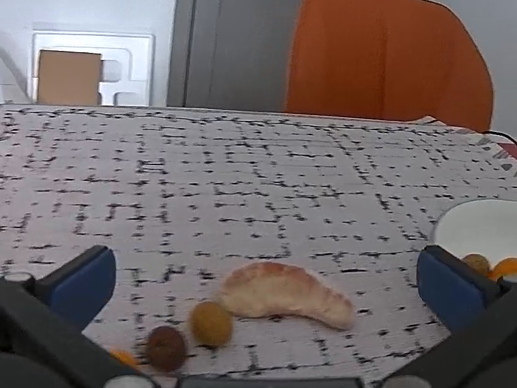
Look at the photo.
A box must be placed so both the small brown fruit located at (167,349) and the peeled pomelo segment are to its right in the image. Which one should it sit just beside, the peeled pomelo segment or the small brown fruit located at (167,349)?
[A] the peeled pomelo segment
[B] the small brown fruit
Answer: B
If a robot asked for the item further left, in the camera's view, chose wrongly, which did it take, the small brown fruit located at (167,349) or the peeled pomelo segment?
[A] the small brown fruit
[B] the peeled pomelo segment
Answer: B
